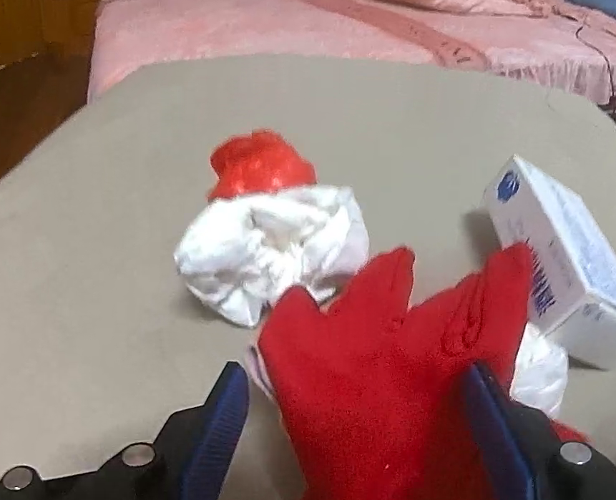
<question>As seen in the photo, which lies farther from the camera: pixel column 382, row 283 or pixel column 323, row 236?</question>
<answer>Pixel column 323, row 236, it's more distant.</answer>
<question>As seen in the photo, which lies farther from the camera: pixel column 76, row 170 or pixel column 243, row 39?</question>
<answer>Pixel column 243, row 39, it's more distant.</answer>
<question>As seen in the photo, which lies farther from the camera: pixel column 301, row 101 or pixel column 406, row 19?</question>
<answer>Pixel column 406, row 19, it's more distant.</answer>
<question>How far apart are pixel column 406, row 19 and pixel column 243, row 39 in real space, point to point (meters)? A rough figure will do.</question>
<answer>Looks like 0.41 metres.</answer>
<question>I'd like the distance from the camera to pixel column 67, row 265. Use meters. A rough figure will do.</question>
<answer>I'd estimate 0.22 metres.</answer>
